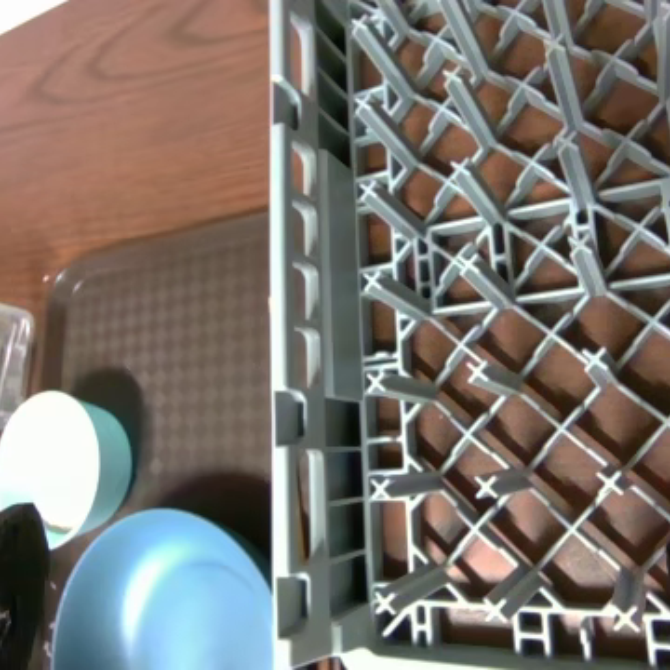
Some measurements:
### Which way must you shift to be aligned with the plate at <168, 605>: left or right?
left

### how far do I still have to push forward to be even with the plate at <168, 605>
Measure in metres. No need to be exact.
0.25 m

### What is the vertical displacement of the plate at <168, 605> from the gripper axis in the gripper's frame? Measure in metres. No need to be exact.
down 0.30 m

